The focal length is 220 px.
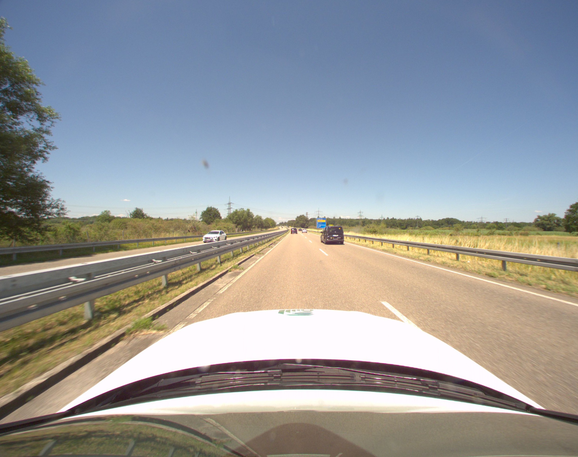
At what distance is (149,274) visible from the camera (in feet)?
15.3

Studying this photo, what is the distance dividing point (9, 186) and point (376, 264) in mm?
18444

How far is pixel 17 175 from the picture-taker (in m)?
11.9

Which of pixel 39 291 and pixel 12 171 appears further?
pixel 12 171

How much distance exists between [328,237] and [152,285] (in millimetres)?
15654

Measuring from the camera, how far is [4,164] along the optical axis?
10715 mm

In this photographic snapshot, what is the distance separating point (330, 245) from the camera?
1917 centimetres

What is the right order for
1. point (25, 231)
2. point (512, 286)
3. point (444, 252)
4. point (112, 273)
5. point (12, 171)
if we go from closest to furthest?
1. point (112, 273)
2. point (512, 286)
3. point (444, 252)
4. point (12, 171)
5. point (25, 231)

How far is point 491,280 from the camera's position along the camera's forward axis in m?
6.07

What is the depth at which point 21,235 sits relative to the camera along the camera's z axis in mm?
12761

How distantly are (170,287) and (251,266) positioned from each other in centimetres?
365

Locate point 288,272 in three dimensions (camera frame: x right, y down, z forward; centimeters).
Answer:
(-15, 153, 747)

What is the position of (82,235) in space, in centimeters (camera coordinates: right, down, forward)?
(-2634, 103, 2705)

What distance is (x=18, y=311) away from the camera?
8.17 feet

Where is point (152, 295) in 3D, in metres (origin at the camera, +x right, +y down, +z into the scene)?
(-3.01, 1.44, 4.64)

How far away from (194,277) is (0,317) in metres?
4.03

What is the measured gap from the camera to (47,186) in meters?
12.3

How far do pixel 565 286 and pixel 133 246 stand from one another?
2488 centimetres

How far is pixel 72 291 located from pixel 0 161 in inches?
565

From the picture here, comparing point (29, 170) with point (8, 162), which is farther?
point (29, 170)

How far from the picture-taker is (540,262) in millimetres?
5913

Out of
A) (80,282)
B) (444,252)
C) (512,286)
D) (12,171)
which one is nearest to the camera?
(80,282)

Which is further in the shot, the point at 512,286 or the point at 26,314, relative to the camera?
the point at 512,286
